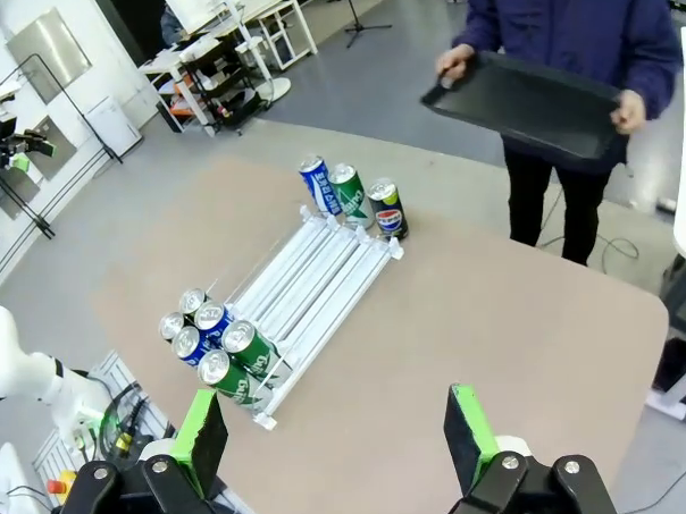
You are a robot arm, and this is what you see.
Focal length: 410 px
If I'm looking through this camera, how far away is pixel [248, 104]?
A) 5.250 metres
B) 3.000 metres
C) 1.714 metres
B) 3.000 metres
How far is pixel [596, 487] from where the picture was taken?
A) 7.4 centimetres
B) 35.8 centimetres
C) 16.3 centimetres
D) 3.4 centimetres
A) 7.4 centimetres
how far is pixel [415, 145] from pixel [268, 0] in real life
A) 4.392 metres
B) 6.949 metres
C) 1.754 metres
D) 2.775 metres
C) 1.754 metres
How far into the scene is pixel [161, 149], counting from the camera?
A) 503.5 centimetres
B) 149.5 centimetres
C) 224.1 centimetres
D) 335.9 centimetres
D) 335.9 centimetres
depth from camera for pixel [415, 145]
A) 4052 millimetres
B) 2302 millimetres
B) 2302 millimetres
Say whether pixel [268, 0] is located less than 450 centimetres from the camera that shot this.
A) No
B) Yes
B) Yes
